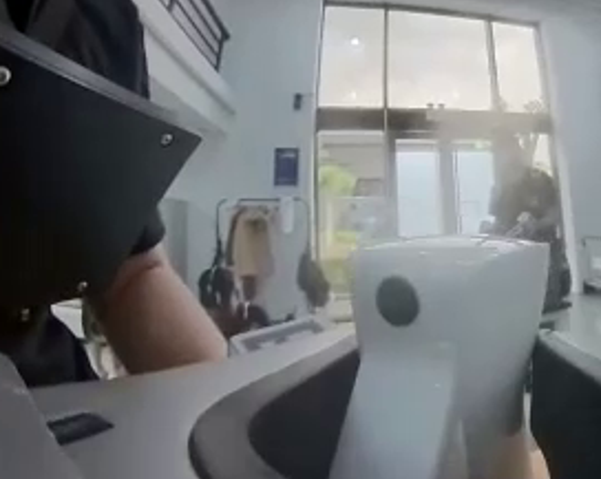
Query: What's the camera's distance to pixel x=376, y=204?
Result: around 4737 millimetres
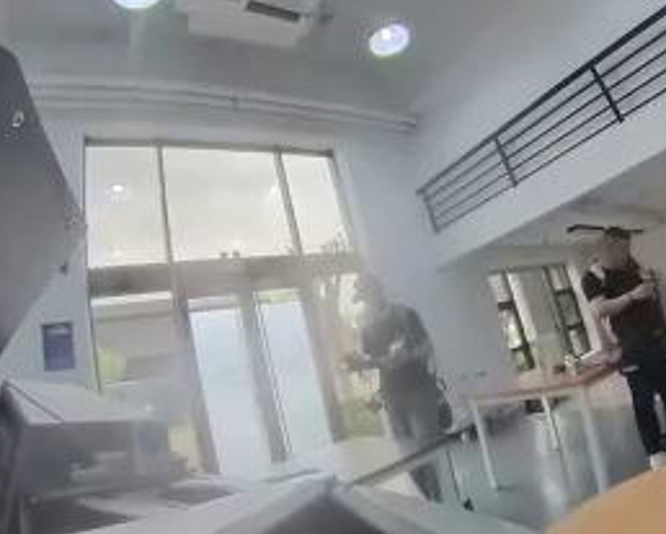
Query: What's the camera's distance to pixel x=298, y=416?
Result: around 4847 millimetres
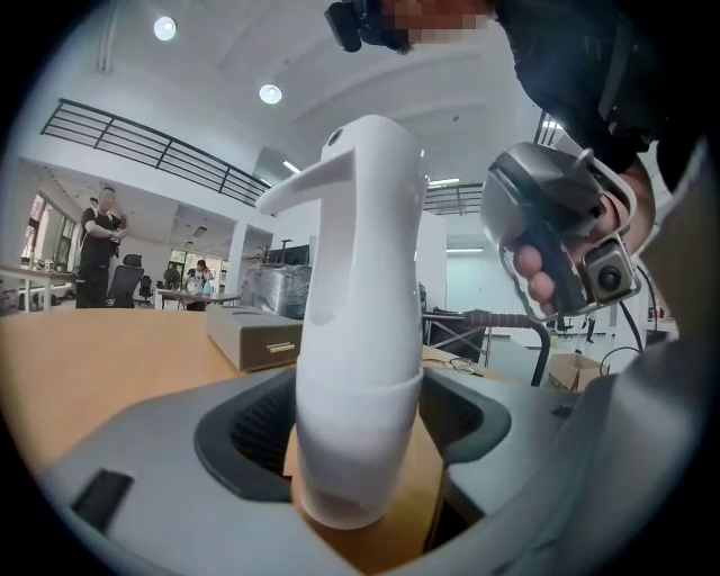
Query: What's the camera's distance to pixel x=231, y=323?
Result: around 245 millimetres
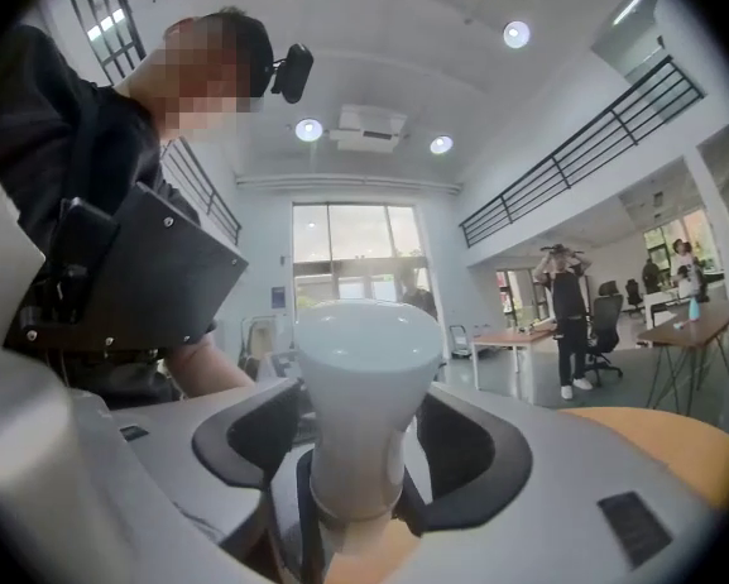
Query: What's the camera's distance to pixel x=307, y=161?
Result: around 4552 millimetres
